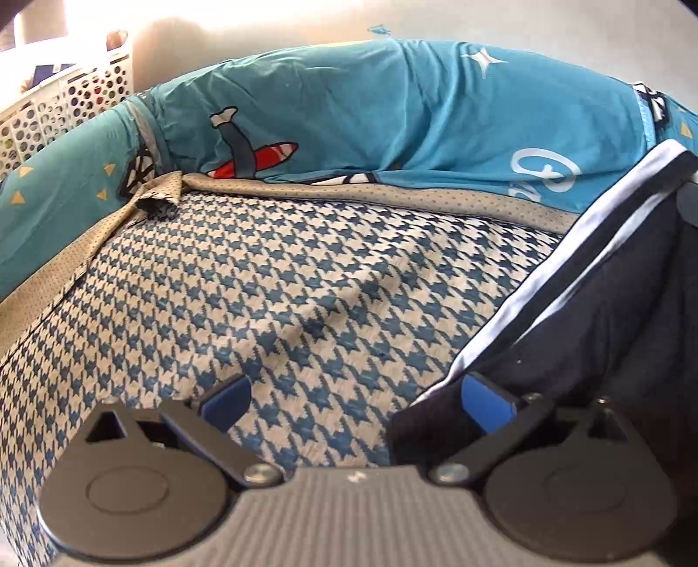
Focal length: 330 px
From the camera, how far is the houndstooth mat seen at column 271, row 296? approximately 9.8 inches
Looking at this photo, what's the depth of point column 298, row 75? approximately 12.3 inches
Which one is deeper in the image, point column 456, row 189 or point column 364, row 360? point column 456, row 189
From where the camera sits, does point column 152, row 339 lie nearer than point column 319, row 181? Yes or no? yes
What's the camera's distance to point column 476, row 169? approximately 12.1 inches
